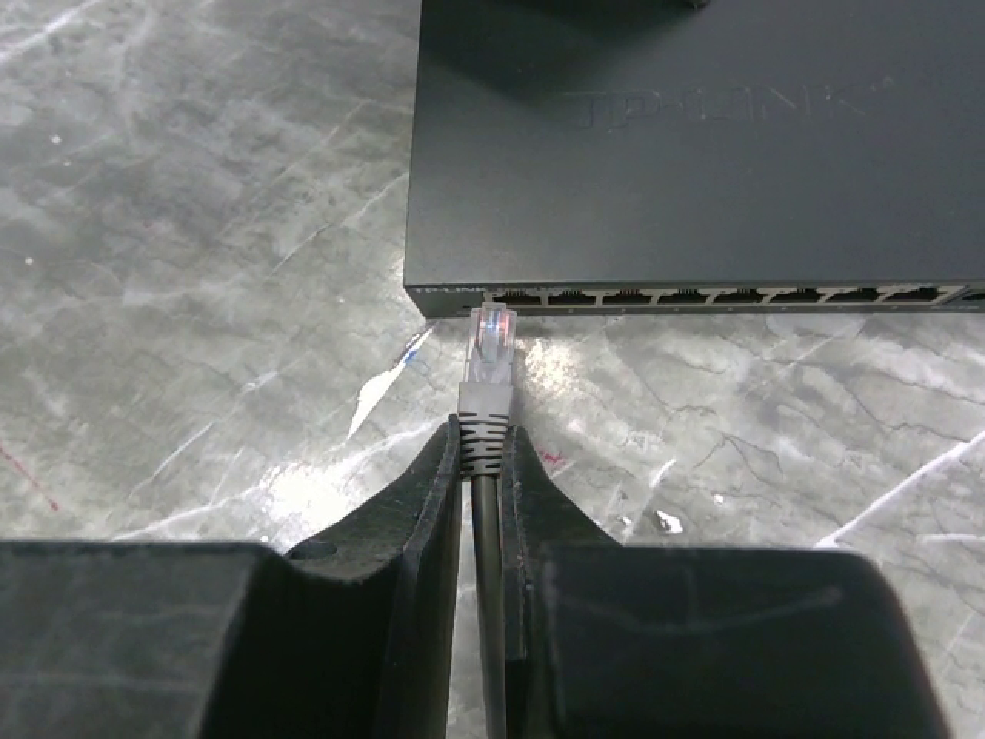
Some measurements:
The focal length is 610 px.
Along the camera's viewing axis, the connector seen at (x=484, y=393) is fifteen centimetres out.
